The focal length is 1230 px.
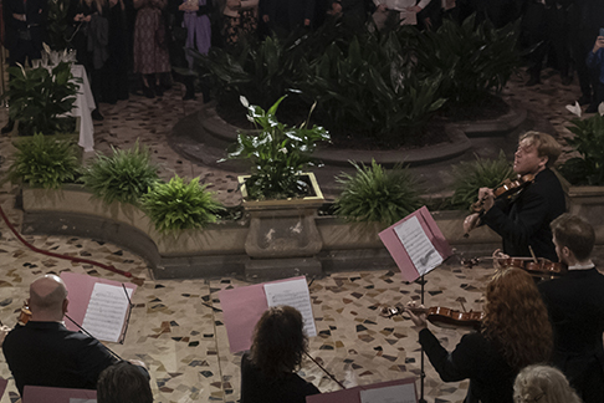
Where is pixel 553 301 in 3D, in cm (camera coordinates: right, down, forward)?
(117, 46, 587)

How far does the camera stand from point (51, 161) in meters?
10.1

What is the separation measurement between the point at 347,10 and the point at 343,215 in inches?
159

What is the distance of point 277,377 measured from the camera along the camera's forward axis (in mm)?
5178

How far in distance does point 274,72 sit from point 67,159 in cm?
228

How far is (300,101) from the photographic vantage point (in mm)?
11815

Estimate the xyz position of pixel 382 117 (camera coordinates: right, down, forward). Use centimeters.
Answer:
(72, -76, 1113)

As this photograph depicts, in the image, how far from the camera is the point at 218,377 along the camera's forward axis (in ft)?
25.5

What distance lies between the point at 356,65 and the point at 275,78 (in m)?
0.81

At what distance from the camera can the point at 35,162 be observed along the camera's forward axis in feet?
33.3

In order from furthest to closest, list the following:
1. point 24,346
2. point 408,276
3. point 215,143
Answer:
1. point 215,143
2. point 408,276
3. point 24,346

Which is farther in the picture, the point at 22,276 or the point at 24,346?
the point at 22,276

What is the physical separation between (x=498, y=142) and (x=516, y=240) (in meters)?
4.72

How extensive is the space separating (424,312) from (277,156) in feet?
12.3

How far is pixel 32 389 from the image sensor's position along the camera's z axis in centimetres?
508

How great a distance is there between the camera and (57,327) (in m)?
5.45

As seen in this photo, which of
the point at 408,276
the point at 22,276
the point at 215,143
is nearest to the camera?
the point at 408,276

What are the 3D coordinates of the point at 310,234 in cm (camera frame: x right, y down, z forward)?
(6, 25, 934)

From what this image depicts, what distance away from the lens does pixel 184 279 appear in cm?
930

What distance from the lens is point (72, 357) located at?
5416 millimetres

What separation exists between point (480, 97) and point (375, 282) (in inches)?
138

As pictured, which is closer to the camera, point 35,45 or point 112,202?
point 112,202

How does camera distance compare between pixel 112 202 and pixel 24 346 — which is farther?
pixel 112 202
